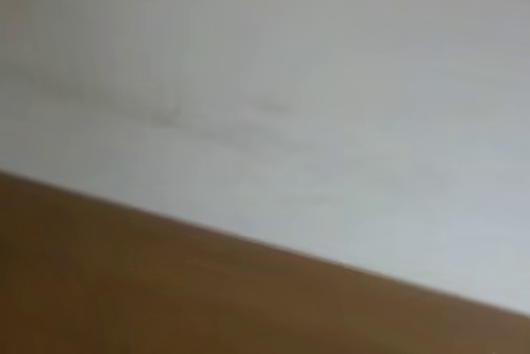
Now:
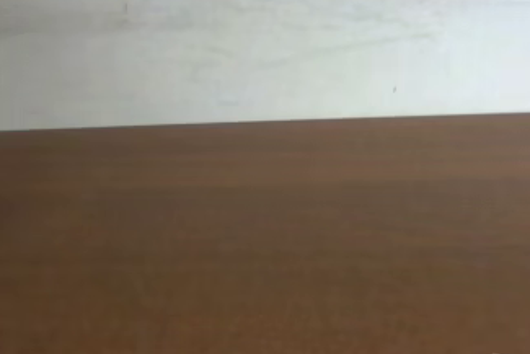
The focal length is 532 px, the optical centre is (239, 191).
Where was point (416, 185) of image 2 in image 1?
[391, 352]
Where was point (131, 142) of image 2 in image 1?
[142, 227]
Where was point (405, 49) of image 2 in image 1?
[410, 221]
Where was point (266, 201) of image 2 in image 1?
[253, 327]
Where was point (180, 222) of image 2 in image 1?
[170, 325]
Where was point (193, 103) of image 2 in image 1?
[208, 208]
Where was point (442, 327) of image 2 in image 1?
out of view
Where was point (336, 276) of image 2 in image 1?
out of view
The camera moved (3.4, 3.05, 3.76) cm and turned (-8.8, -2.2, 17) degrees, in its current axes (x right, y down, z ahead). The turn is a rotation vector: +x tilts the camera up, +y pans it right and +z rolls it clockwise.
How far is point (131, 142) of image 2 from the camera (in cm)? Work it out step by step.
Match in image 1: (142, 227)
Lens distortion: small
Without the rotation = (142, 227) rotated by (8.8, 2.2, -17) degrees = (166, 170)
Shift in x = 166 - 131 = 35 px
Pixels from centre = 166 - 239 = -73 px
Depth = (focal length * move right - pixels from centre * move ahead) / shift = (532 * 3.4 - (-73) * 3.76) / 35 = (1808.8 - (-274.48)) / 35 = 2083.28 / 35 = 59.5 cm
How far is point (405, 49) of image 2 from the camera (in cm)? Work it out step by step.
Match in image 1: (410, 221)
Lens distortion: small
Without the rotation = (410, 221) rotated by (8.8, 2.2, -17) degrees = (424, 84)
Shift in y = 84 - 49 = 35 px
Pixels from centre = 84 - 191 = -107 px
Depth = (focal length * move down - pixels from centre * move ahead) / shift = (532 * 3.05 - (-107) * 3.76) / 35 = (1622.6 - (-402.32)) / 35 = 2024.92 / 35 = 57.9 cm
